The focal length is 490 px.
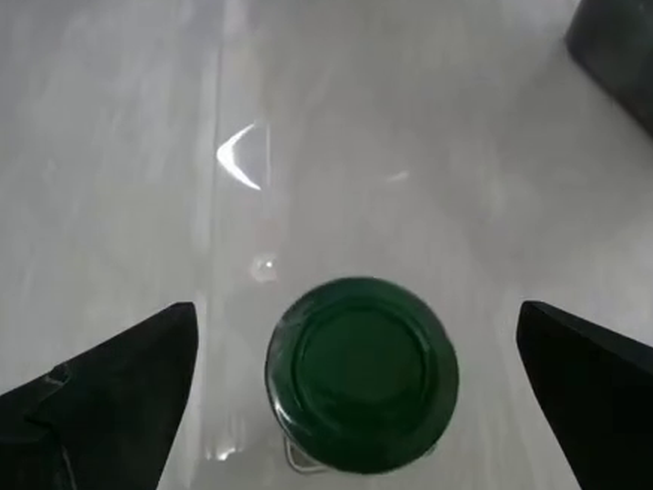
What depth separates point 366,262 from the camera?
0.238 m

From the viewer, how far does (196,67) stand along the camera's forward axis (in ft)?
0.935

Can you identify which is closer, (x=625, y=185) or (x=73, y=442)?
(x=73, y=442)

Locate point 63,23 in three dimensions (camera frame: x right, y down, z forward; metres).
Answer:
(-0.162, -0.137, 0.298)

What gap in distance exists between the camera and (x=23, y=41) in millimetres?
291

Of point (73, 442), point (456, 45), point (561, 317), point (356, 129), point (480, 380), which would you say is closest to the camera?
point (73, 442)

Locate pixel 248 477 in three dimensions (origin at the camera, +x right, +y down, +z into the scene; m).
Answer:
(-0.032, 0.094, 0.197)

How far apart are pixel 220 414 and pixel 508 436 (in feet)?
0.404

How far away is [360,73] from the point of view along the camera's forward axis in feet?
0.941

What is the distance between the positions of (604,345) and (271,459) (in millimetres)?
154

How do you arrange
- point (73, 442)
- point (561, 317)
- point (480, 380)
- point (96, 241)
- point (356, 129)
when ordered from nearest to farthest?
point (73, 442), point (561, 317), point (480, 380), point (96, 241), point (356, 129)

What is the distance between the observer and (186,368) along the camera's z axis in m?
0.097

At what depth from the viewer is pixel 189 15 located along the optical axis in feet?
0.994

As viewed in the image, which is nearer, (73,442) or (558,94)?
(73,442)

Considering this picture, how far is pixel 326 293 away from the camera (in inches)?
4.57

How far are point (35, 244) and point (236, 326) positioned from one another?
10.9 centimetres

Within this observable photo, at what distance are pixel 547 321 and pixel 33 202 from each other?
24.6cm

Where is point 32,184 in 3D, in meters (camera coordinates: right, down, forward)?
(-0.152, -0.031, 0.250)

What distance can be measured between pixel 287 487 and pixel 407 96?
0.694 feet

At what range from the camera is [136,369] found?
0.247 feet

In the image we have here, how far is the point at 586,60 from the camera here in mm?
283

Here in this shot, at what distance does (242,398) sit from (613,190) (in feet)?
0.714

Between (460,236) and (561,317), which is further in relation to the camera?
(460,236)
